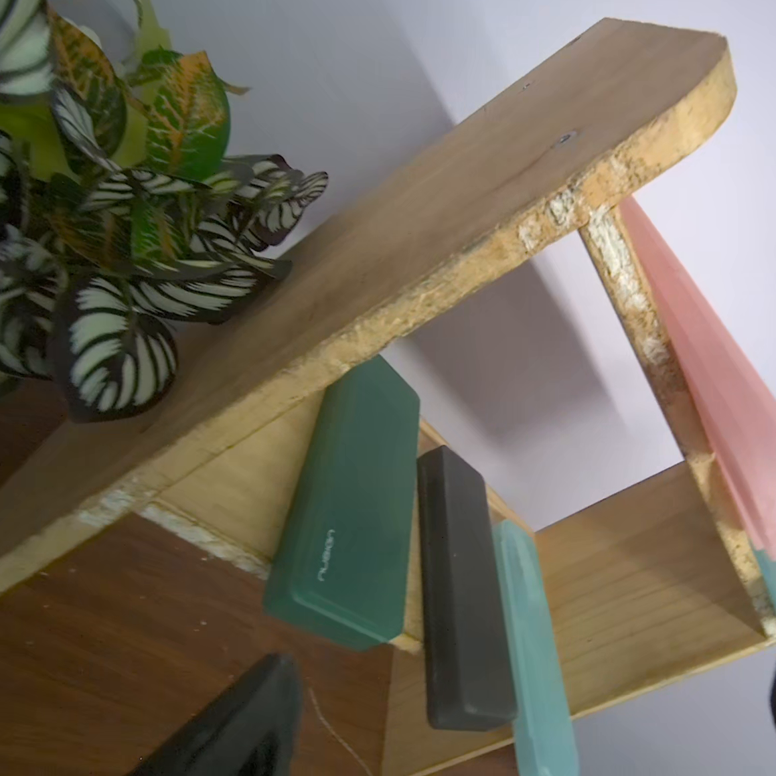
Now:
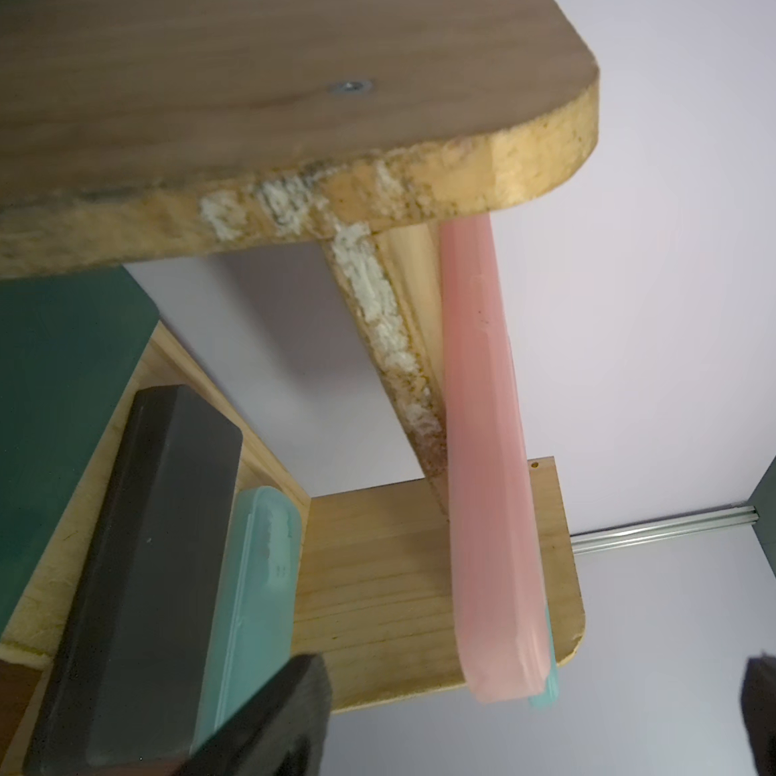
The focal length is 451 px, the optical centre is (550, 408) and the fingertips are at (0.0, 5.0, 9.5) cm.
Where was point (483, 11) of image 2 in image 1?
[622, 54]
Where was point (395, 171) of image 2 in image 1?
[621, 158]
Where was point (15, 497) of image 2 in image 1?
[387, 528]
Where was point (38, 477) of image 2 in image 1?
[394, 510]
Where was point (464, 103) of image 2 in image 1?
[643, 104]
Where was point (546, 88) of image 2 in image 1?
[694, 66]
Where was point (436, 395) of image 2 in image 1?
[662, 325]
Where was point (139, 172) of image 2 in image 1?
[485, 227]
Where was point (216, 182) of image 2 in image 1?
[525, 212]
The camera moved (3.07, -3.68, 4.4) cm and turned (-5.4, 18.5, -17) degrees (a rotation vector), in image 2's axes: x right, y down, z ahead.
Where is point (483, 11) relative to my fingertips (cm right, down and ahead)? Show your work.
In image 1: (622, 54)
Lens distortion: small, but non-square pixels can throw off triangulation
Estimated depth ≈ 13.5 cm
Right of the camera ≈ -2.0 cm
Down from the camera ≈ -11.2 cm
Offset = (right, down, depth) - fingertips = (-2.0, -11.2, 13.5) - (0.0, 5.0, 9.5) = (-2.0, -16.2, 4.0) cm
Between the fingers? no
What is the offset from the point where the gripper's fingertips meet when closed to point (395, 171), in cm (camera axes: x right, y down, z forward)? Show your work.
In image 1: (621, 158)
Lens distortion: small
With the camera's turn undone = (621, 158) rotated by (5.4, -18.5, 17) degrees = (555, 119)
Parallax in x = 555 - 395 = 160 px
Pixels from centre = 555 - 550 = 5 px
Depth = (focal length × move right - pixels from centre × move ahead) / parallax = (451 × 3.07 - 5 × 4.4) / 160 = (1384.57 - 22) / 160 = 1362.57 / 160 = 8.5 cm
Right of the camera ≈ -2.9 cm
Down from the camera ≈ -4.2 cm
Offset = (right, down, depth) - fingertips = (-2.9, -4.2, 8.5) - (0.0, 5.0, 9.5) = (-2.9, -9.2, -1.0) cm
Between the fingers? no
